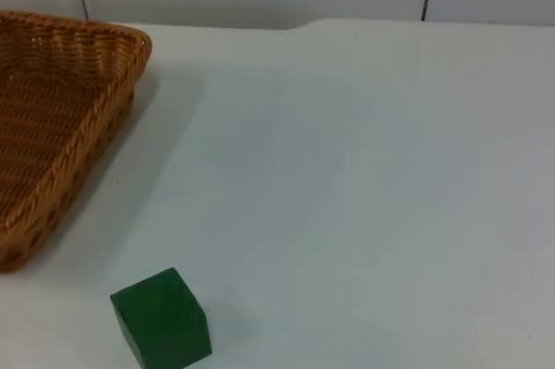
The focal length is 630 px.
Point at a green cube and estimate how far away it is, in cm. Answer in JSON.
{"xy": [160, 324], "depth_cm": 40.7}
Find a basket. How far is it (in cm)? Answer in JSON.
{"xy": [19, 131], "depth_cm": 59.7}
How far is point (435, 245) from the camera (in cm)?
50.2
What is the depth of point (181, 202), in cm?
54.3
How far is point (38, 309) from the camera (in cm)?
47.8
